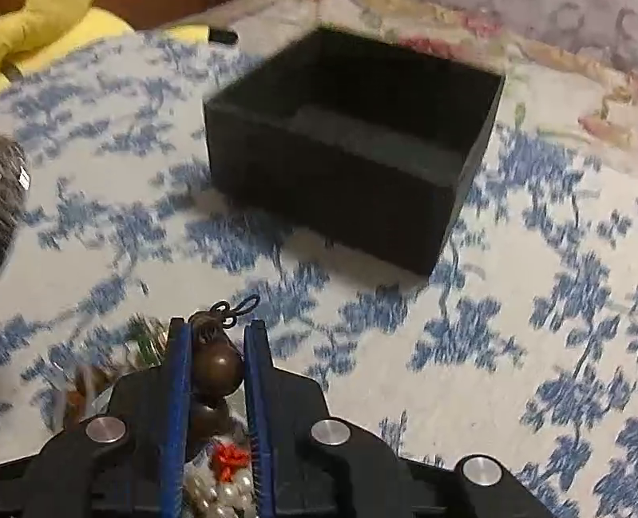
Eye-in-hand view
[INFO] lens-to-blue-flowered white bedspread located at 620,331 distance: 214 millimetres
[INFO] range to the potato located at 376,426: not found
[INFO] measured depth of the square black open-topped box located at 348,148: 203 millimetres
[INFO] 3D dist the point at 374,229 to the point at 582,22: 2029 millimetres
